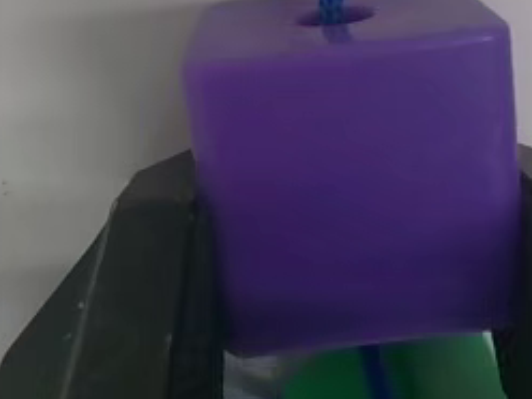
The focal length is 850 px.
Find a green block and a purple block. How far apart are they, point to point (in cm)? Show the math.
Green block: at (445, 387), depth ≈ 9.4 cm
Purple block: at (355, 144), depth ≈ 7.4 cm
Offset across the image ≈ 3.1 cm
Depth offset = 9.4 − 7.4 = 2.0 cm
Total distance = √(offset across the image² + depth offset²) = √(3.1² + 2.0²) = 3.7 cm
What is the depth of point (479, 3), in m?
0.08
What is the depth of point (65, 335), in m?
0.07
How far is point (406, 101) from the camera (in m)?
0.07
